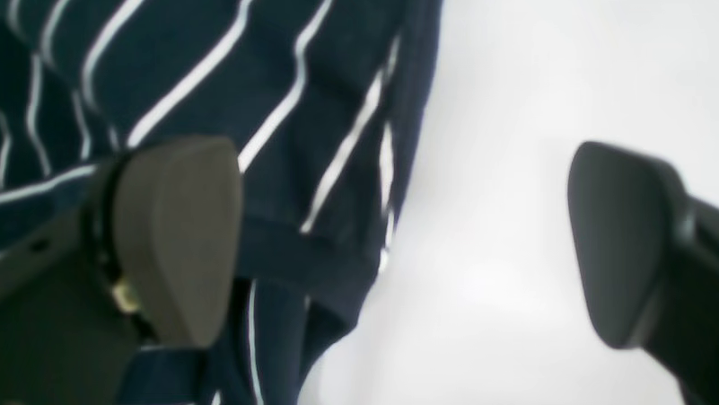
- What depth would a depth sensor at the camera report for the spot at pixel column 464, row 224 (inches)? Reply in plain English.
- It's 5.8 inches away.
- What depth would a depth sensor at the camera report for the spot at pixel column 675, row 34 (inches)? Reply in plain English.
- It's 4.6 inches away.
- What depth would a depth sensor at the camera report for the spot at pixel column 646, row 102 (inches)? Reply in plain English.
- It's 4.8 inches away.
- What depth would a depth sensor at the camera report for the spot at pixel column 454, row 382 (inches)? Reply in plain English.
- It's 6.1 inches away.
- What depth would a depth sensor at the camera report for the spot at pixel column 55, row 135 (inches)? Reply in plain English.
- It's 8.9 inches away.
